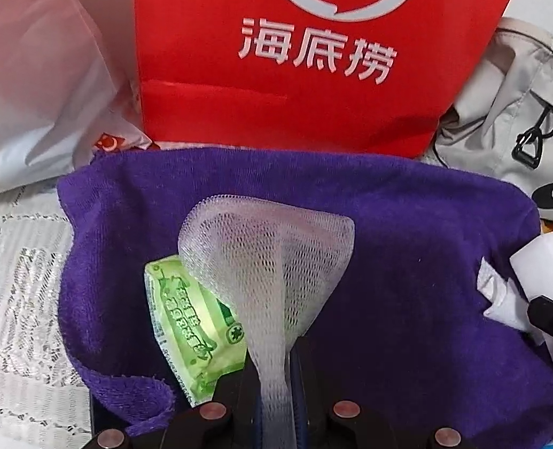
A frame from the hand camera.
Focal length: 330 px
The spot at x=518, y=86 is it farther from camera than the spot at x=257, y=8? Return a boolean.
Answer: true
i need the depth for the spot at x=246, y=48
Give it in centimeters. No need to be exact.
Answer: Roughly 18 centimetres.
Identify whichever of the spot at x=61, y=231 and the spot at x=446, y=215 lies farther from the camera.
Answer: Probably the spot at x=446, y=215.
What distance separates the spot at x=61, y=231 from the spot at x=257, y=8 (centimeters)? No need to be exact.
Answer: I'd say 17 centimetres.
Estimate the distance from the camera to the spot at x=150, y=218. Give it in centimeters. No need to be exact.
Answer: It's about 17 centimetres away.
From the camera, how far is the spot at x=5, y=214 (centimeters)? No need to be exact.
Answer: The camera is 17 centimetres from the spot at x=5, y=214.
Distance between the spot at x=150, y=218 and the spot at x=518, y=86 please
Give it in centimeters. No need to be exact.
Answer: 30 centimetres or so.
